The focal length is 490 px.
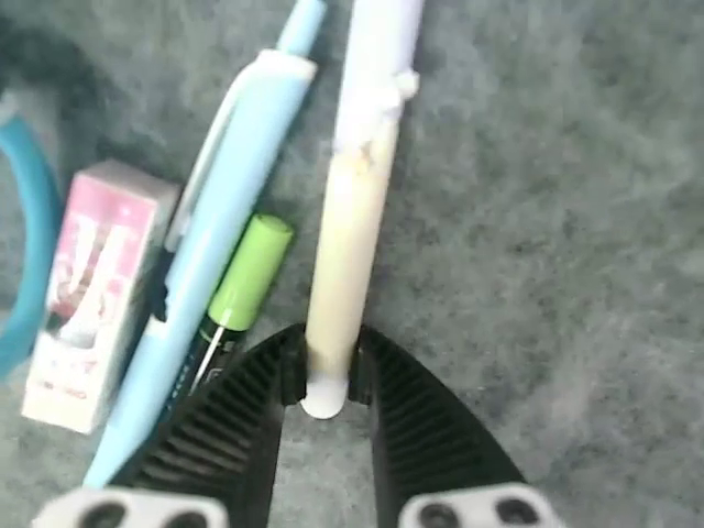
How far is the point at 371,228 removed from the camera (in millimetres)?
100

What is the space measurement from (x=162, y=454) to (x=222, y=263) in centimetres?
3.8

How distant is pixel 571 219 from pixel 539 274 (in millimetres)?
14

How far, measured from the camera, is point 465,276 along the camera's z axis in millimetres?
113

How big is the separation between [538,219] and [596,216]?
1.2cm

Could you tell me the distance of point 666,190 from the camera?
0.343 ft

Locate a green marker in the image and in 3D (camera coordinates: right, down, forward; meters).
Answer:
[237,286], at (-0.026, 0.005, 0.103)

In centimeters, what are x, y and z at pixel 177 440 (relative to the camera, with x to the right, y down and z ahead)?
(-3.3, 3.1, 8.8)

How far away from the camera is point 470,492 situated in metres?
0.08

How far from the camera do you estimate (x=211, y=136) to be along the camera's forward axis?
0.323 ft

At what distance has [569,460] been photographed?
129 millimetres

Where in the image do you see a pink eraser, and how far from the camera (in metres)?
(83, 298), 0.099 metres

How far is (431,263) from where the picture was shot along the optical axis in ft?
0.37

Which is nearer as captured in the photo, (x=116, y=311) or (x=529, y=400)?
(x=116, y=311)

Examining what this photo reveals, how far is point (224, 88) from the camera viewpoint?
3.93 inches

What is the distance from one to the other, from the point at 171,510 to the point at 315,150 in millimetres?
70

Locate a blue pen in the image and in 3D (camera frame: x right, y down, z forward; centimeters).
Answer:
[210, 220], at (-3.1, -0.9, 10.1)

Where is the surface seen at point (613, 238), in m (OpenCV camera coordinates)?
(0.055, -0.006, 0.108)
